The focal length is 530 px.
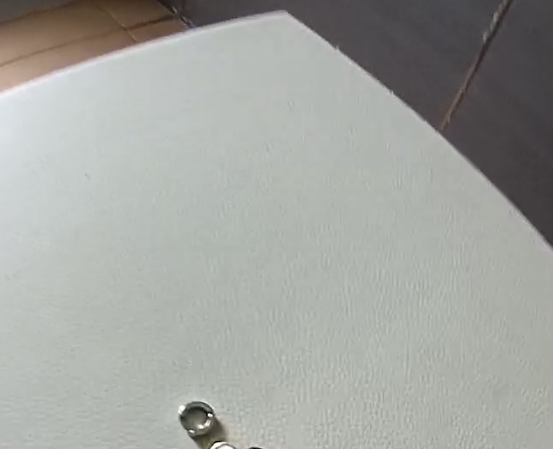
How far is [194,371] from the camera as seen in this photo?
7.61 inches

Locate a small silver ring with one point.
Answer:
(197,418)

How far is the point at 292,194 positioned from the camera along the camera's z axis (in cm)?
26.2

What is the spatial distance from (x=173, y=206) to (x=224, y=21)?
962 millimetres

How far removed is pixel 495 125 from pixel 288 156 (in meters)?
0.493

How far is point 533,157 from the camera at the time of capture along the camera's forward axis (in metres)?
0.630

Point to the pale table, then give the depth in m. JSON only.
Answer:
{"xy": [160, 237], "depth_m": 0.232}

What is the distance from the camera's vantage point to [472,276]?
24.6 cm

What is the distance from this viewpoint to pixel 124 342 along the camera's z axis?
0.196m

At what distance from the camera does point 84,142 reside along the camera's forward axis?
0.265 meters

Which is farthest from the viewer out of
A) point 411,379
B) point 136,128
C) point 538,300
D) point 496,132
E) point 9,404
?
point 496,132

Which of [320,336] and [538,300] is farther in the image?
[538,300]

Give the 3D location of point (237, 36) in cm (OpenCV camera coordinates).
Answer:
(-2.5, -13.3, 35.3)

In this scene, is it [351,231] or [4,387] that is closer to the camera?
[4,387]

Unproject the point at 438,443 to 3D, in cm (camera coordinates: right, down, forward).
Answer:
(6.5, 8.4, 18.9)

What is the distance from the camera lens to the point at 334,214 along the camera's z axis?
0.258m

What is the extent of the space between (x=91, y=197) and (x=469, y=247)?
187 mm

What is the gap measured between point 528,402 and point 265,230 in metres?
0.143

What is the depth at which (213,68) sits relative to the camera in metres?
0.323
